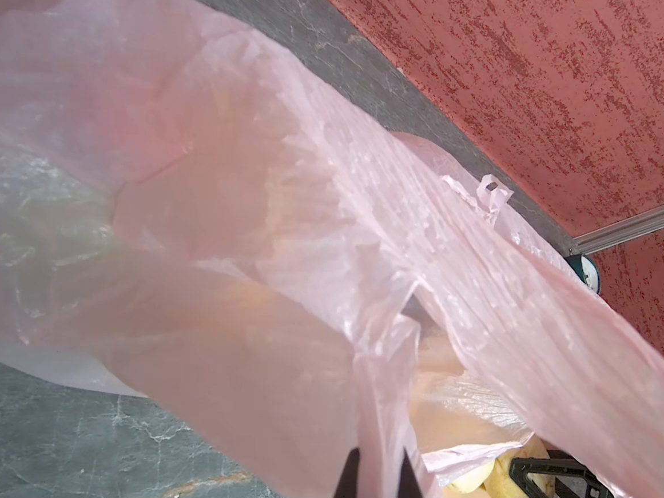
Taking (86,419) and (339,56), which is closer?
(86,419)

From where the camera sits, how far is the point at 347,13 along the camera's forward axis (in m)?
0.538

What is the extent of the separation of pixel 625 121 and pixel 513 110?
0.634 ft

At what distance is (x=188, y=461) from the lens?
0.824 ft

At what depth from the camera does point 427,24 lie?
0.543m

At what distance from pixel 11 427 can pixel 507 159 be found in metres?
0.757

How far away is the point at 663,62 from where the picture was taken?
51.4 cm

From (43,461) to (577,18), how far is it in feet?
2.243

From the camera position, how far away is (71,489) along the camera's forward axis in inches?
8.58

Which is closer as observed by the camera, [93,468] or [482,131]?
[93,468]

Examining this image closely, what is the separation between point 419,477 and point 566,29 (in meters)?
0.619

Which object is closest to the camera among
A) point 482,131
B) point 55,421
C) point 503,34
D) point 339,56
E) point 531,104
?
point 55,421

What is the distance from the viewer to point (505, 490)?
0.345 metres

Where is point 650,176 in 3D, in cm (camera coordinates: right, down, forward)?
(63.3, -13.5, 69.4)

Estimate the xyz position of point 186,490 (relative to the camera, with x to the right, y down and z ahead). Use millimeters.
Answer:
(-86, 136, 246)

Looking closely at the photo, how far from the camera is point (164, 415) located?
25.2 cm

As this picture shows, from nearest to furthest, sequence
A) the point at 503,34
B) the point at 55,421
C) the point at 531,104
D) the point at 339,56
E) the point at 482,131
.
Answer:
the point at 55,421 → the point at 339,56 → the point at 503,34 → the point at 531,104 → the point at 482,131

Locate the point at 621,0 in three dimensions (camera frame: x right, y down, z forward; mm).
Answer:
(382, -306, 463)

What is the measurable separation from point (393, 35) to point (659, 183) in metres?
0.612

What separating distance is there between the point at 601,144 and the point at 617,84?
0.125 m

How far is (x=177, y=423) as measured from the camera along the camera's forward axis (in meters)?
0.254

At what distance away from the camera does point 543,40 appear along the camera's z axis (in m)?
0.526
